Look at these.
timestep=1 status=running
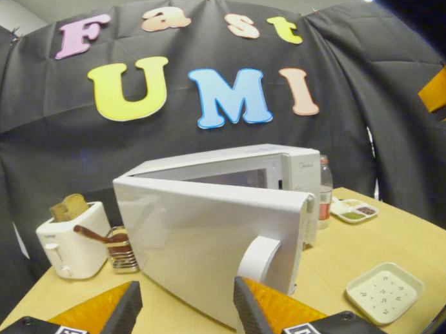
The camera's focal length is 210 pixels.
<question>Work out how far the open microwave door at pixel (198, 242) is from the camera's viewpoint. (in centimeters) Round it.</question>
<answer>The open microwave door at pixel (198, 242) sits about 23cm away.</answer>
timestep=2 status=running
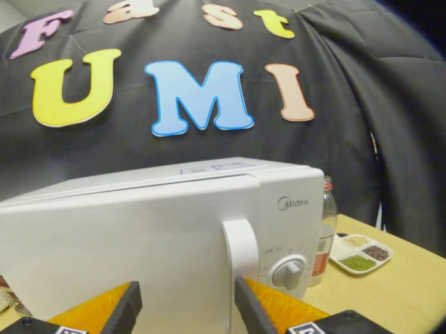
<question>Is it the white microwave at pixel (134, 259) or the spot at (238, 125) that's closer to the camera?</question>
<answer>That would be the white microwave at pixel (134, 259).</answer>
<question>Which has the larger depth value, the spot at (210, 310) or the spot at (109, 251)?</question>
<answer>The spot at (210, 310), by depth.</answer>
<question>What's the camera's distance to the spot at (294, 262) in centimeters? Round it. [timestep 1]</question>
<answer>The depth is 15cm.</answer>
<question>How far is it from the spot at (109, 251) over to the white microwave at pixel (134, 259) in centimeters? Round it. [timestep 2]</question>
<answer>That's roughly 2cm.</answer>
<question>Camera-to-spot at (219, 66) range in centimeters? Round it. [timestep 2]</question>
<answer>Around 71cm.</answer>
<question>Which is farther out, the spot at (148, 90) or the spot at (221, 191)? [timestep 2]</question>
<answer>The more distant is the spot at (148, 90).</answer>
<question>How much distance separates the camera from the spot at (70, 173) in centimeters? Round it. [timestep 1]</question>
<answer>It's about 63cm away.</answer>
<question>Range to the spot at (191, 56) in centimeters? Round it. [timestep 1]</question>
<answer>The spot at (191, 56) sits about 84cm away.</answer>
